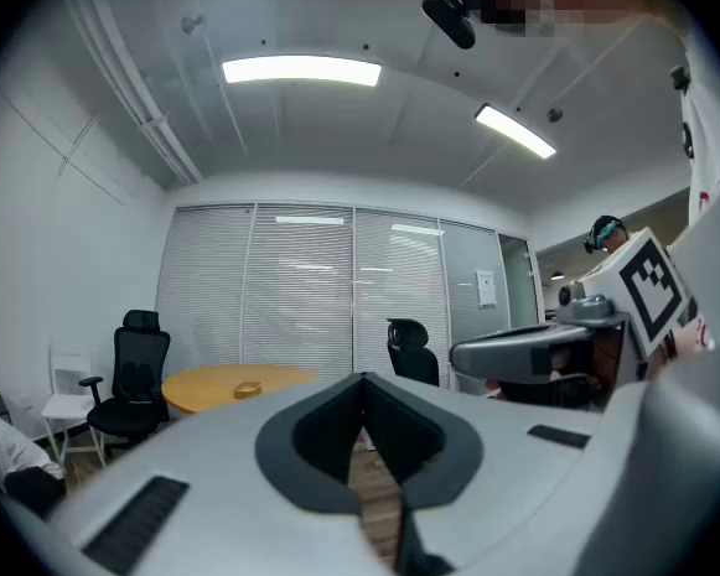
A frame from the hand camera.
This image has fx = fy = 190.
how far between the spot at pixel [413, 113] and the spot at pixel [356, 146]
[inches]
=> About 31.0 inches.
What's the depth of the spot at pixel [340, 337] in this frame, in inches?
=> 64.5 inches or so.
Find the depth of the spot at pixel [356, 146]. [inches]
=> Maybe 75.2 inches.
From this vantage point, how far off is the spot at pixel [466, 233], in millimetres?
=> Approximately 2065 millimetres.
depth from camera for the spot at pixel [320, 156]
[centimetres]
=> The camera is 181.1 centimetres from the spot at pixel [320, 156].
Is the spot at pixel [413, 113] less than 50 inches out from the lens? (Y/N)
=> N
